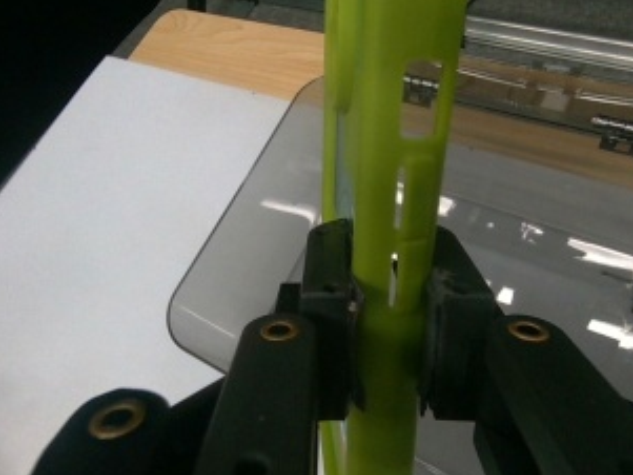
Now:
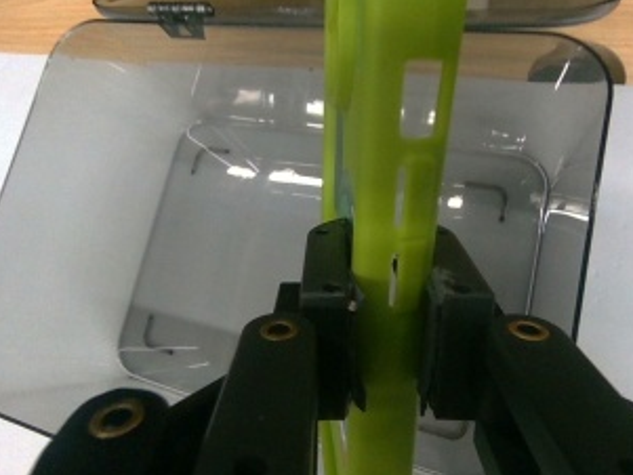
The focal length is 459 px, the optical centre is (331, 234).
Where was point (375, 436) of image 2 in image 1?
moved
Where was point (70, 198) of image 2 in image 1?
[271, 207]
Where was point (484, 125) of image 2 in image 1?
[626, 227]
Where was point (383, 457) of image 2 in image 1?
moved
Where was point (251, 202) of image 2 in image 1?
hidden
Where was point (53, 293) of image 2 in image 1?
[236, 281]
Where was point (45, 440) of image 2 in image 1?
hidden
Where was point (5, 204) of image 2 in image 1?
[239, 199]
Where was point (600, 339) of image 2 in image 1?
out of view
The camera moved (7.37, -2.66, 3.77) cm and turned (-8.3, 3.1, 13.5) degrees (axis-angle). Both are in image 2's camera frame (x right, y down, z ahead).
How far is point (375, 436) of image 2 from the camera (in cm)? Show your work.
In image 1: it moved, so can't triangulate
Depth: about 8.8 cm
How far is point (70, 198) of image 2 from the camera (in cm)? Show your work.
In image 1: (271, 207)
Lens distortion: small
Without the rotation = (271, 207) rotated by (8.3, -3.1, -13.5) degrees = (232, 158)
Parallax in x = 232 - 70 = 162 px
Pixels from centre = 232 - 331 = -99 px
Depth = (focal length * move right - pixels from centre * move ahead) / parallax = (459 * 7.37 - (-99) * 3.77) / 162 = (3382.83 - (-373.23)) / 162 = 3756.06 / 162 = 23.2 cm
